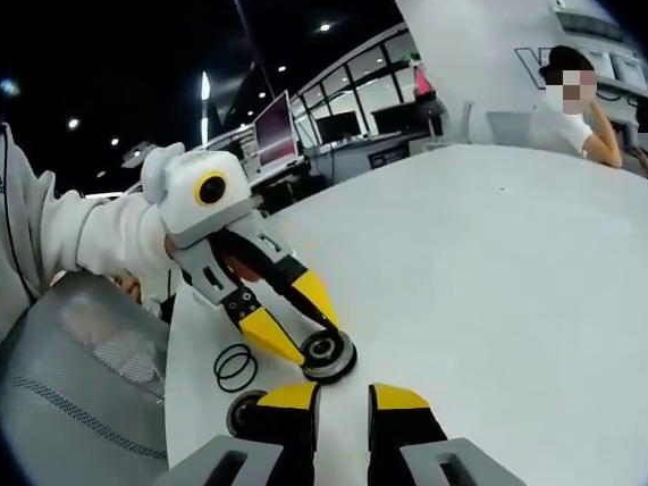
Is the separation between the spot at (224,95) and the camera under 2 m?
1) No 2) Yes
2
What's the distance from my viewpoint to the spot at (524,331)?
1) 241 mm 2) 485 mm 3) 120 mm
3
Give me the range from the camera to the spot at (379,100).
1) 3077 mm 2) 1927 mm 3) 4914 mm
1
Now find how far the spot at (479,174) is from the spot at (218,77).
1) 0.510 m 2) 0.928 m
2
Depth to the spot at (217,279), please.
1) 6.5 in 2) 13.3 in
1
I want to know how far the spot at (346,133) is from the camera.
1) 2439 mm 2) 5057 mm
1
